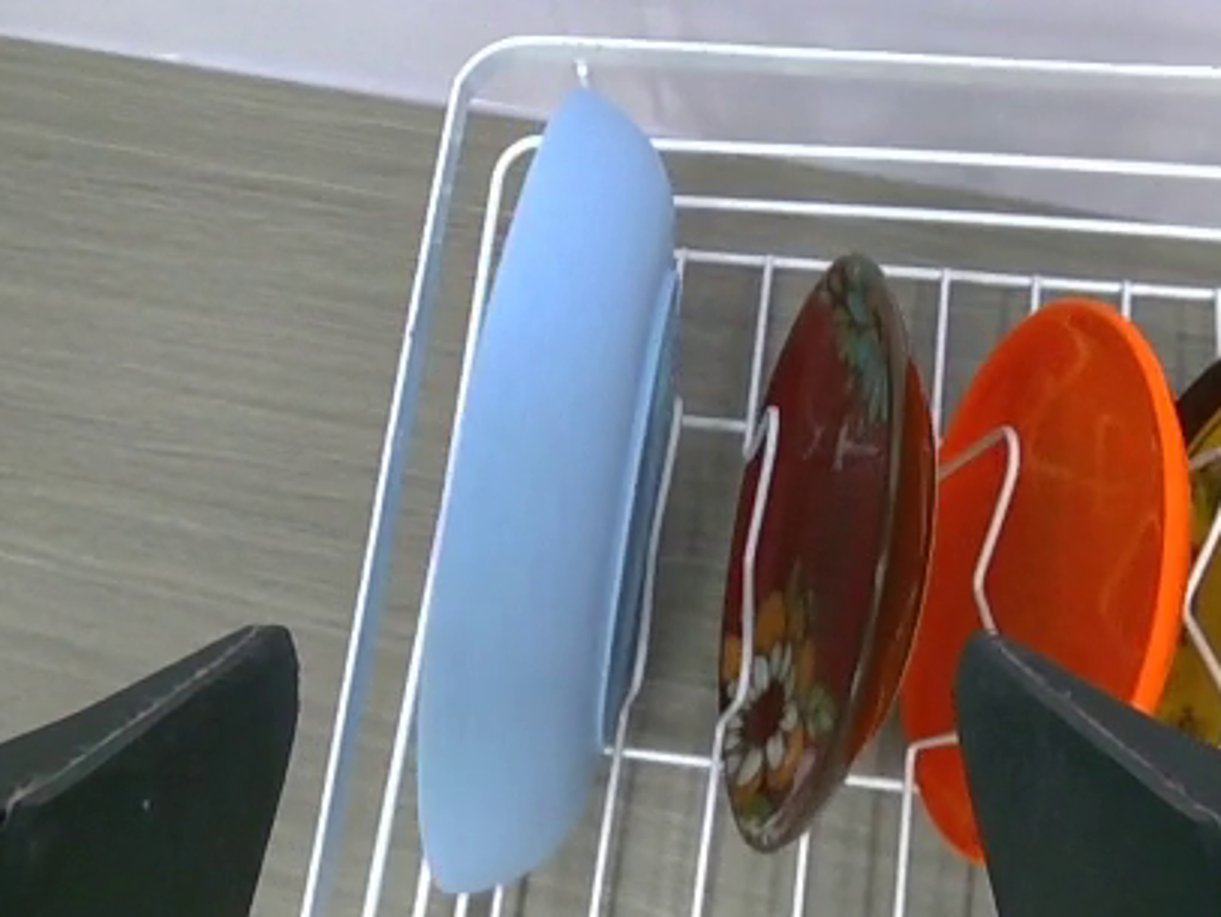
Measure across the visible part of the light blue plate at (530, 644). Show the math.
Real size ≈ 16.8 cm
Edge pixels: (493, 885), (611, 107)
Apparent size = √((611 - 493)² + (885 - 107)²) = 787 px
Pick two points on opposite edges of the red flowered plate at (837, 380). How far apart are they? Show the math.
Real size ≈ 14.8 cm
Edge pixels: (784, 842), (841, 259)
Apparent size = √((841 - 784)² + (842 - 259)²) = 586 px
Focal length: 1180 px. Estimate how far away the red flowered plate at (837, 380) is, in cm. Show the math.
Depth = focal length · real size / apparent size = 1180 · 14.8 / 586 = 29.8 cm
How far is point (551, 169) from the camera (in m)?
0.226
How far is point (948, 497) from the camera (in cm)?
36.1
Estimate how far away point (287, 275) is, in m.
0.451
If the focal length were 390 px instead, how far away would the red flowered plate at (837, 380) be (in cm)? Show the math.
Depth = focal length · real size / apparent size = 390 · 14.8 / 586 = 9.8 cm
